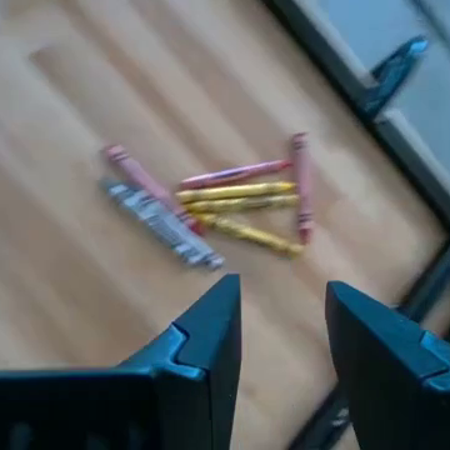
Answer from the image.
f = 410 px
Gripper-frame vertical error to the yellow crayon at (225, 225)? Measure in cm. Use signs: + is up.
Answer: -5.1
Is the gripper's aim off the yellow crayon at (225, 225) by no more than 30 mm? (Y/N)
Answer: N
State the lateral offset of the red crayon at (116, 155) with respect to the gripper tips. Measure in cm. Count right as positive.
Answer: -10.9
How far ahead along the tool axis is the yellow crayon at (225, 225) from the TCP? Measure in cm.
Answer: 18.8
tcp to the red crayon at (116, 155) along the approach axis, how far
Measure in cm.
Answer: 18.7
